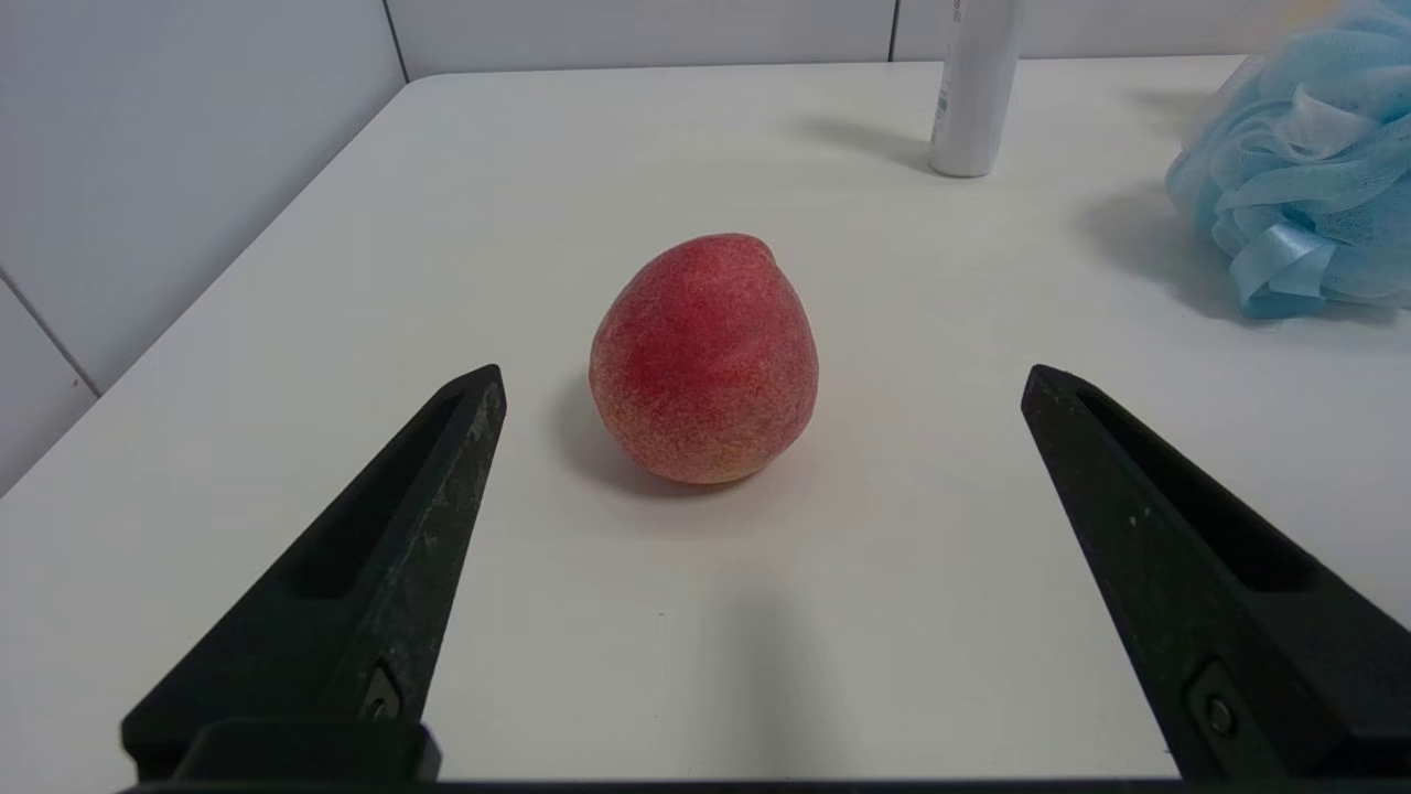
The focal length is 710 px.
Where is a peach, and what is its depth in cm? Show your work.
Location: (702, 362)
Endpoints: (645, 266), (763, 466)
Span in pixels = √((763 − 645)² + (466 − 266)²) = 232 px
True span ≈ 7.1 cm
Depth = focal length × true span ÷ span in pixels = 710 × 7.1 ÷ 232 = 21.7 cm
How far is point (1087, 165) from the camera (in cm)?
42.0
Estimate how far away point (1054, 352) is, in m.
0.287
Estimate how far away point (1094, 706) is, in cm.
17.9
